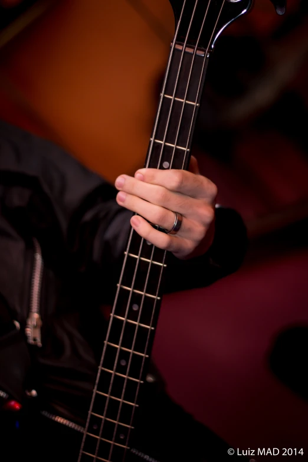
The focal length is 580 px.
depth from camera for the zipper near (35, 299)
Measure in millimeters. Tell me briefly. Close to 690 mm.
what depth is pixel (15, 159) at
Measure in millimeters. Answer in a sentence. It's 733 mm away.
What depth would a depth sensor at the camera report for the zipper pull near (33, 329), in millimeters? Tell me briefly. Approximately 675 mm.
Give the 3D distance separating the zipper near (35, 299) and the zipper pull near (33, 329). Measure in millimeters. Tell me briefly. About 36 mm.
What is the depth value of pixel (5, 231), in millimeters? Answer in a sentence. It's 701 mm away.
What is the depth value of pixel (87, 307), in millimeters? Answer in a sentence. Its depth is about 743 mm.
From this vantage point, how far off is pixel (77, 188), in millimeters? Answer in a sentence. It's about 732 mm away.
